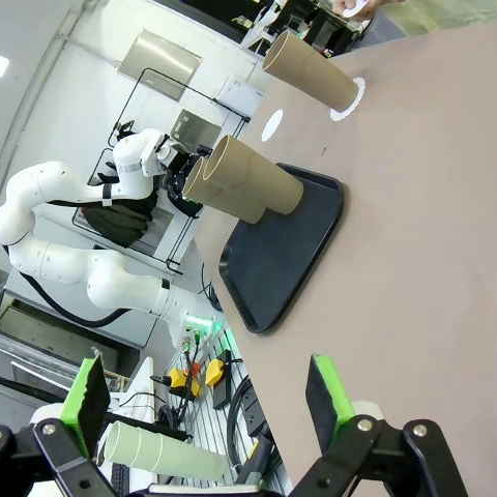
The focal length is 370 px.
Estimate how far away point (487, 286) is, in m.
0.24
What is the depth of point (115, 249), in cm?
453.7
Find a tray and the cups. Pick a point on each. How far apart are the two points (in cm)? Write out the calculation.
Tray: pixel (279, 250), depth: about 61.6 cm
Cups: pixel (253, 181), depth: about 58.5 cm
Offset in the image plane: about 11.8 cm
Depth offset = 61.6 - 58.5 = 3.1 cm
Total distance = sqrt(offset in the image plane^2 + depth offset^2) = sqrt(11.8^2 + 3.1^2) = 12.2 cm
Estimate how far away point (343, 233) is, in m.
0.47
